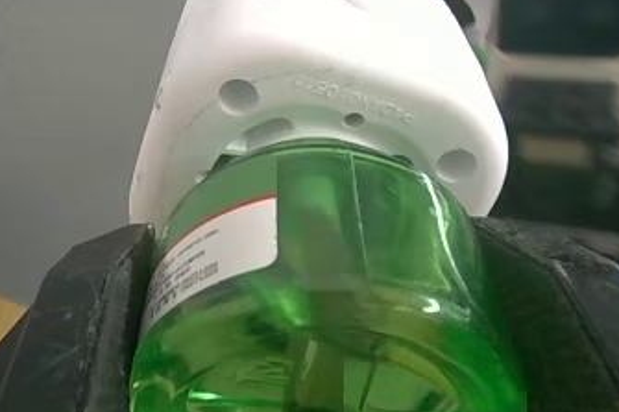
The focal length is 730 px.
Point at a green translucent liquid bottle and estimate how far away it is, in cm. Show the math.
Location: (327, 387)
Edges: (131, 399), (485, 288)
Size in pixels = √((485 − 131)² + (399 − 288)²) = 371 px
Actual size ≈ 4.0 cm
Distance from the camera = focal length × actual size ÷ size in pixels = 730 × 4.0 ÷ 371 = 7.9 cm
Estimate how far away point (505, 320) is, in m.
0.081
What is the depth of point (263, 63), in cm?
9.7
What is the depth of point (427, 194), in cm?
8.7
